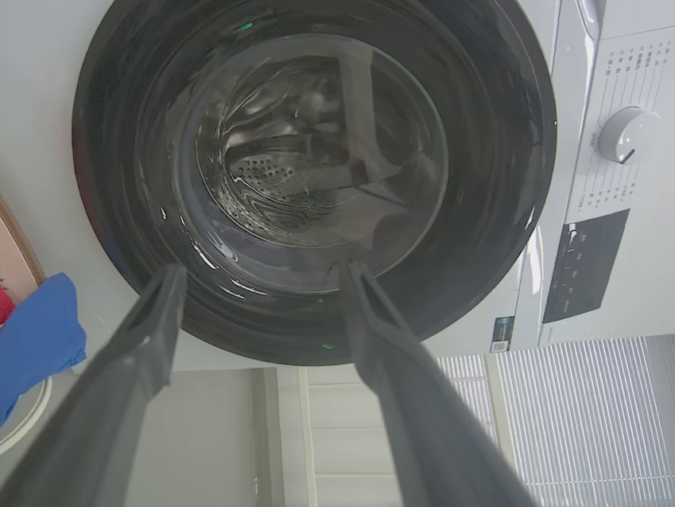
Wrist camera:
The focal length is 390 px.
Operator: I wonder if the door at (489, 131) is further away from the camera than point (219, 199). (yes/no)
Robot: no
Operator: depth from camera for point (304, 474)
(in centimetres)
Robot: About 171.2 centimetres from the camera.
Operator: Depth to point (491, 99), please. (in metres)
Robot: Close to 0.374 metres.
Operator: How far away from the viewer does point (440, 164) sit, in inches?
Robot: Looks like 16.9 inches.
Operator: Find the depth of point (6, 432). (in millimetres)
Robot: The depth is 379 millimetres.
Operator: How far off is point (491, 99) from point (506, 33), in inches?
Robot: My estimate is 2.1 inches.
